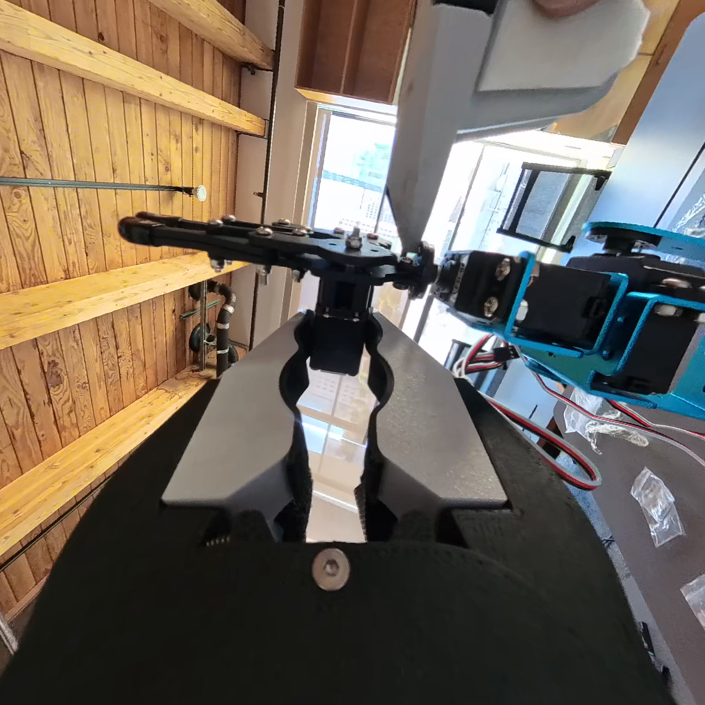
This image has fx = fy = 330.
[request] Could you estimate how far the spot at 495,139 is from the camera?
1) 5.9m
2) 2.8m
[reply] 2
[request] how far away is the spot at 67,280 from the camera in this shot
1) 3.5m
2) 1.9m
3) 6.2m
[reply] 2
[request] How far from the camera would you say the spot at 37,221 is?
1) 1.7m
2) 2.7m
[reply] 1
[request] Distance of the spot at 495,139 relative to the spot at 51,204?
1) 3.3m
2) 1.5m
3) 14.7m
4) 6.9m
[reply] 1
